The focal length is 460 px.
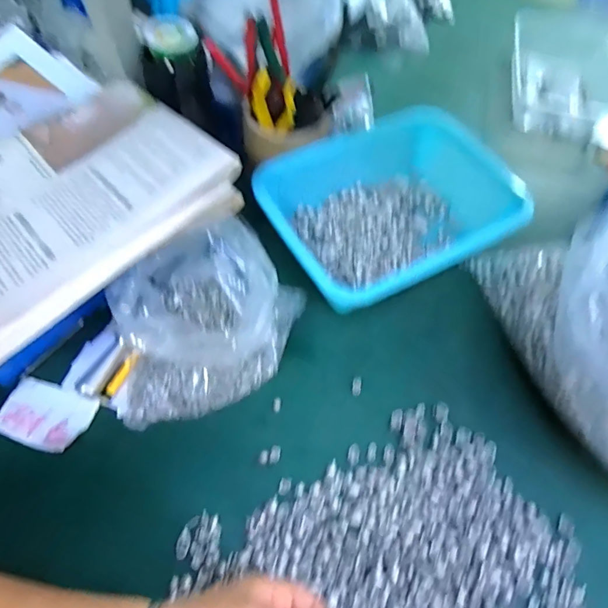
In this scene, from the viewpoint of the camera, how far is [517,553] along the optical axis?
374mm

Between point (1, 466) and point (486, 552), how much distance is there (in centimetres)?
41.1

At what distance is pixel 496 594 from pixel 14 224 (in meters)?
0.500

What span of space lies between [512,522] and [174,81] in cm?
51.1

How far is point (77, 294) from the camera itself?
0.374m

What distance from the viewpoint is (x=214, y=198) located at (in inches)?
16.87

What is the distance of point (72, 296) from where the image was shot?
0.373m

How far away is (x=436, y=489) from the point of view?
404mm

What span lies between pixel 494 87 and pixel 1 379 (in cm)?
77.2

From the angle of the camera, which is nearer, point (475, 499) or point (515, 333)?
point (475, 499)

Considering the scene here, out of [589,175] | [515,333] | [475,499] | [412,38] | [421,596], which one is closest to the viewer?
[421,596]

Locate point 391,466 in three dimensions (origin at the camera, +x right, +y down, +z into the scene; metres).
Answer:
(0.078, 0.145, 0.413)

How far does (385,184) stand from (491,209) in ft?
0.437

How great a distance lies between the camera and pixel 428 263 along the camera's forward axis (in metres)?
0.474

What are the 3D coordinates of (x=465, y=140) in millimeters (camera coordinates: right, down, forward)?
(203, -205, 579)

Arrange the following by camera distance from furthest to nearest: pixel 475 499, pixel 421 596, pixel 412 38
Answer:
pixel 412 38, pixel 475 499, pixel 421 596

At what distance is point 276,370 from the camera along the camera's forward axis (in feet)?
1.488

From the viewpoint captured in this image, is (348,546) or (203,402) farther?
(203,402)

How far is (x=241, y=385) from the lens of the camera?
17.21 inches

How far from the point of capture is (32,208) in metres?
0.409

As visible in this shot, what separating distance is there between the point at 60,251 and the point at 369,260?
310 mm

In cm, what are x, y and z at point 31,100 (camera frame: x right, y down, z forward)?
(-29.0, -21.8, 49.4)

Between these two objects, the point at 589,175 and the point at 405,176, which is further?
the point at 589,175
